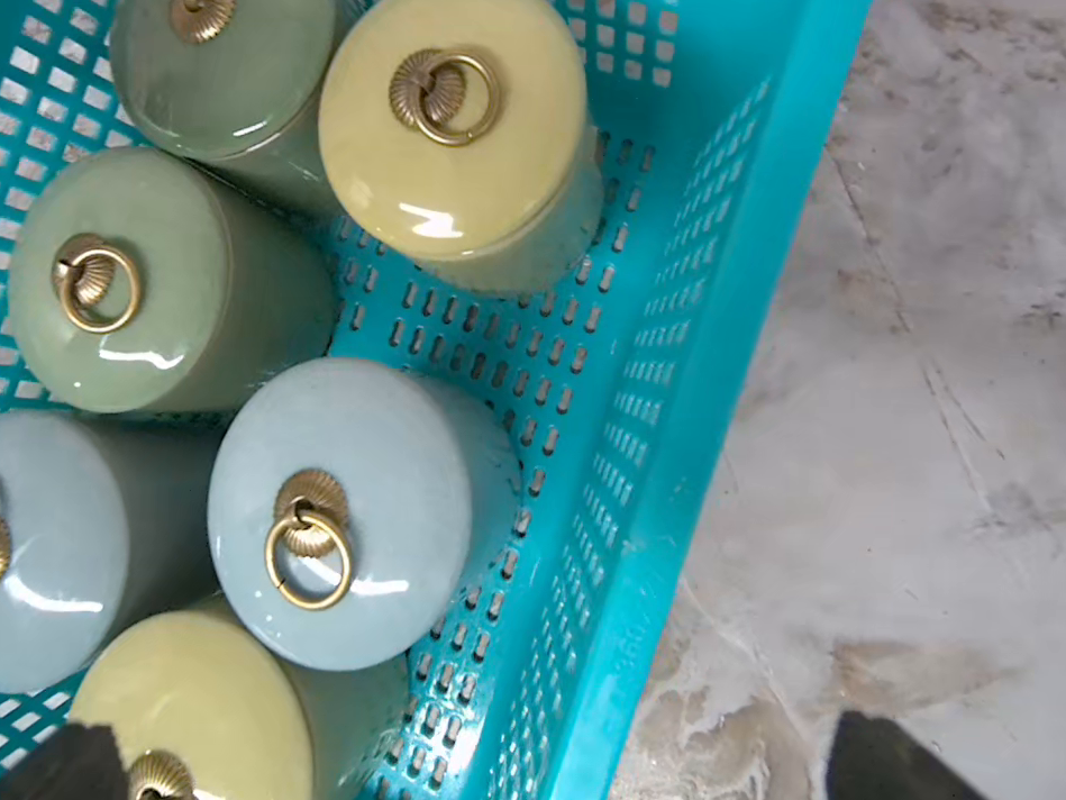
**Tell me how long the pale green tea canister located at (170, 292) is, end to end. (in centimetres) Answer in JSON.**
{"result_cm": 10.6}

